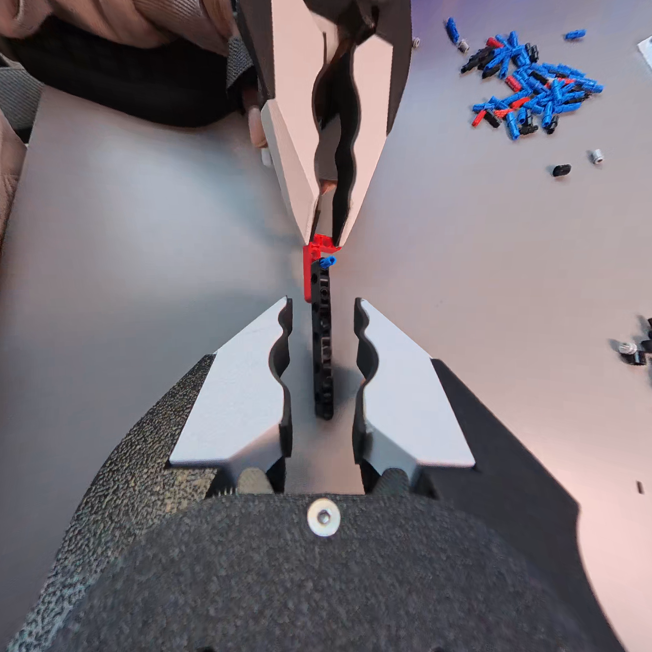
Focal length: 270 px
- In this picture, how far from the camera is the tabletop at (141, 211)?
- 18.7 cm
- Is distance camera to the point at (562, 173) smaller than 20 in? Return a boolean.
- true
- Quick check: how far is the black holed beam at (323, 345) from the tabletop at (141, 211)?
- 15.8 cm
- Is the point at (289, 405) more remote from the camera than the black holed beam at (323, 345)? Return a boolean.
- false
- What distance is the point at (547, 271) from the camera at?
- 18.8 cm
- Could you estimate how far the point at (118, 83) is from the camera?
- 19.8 cm
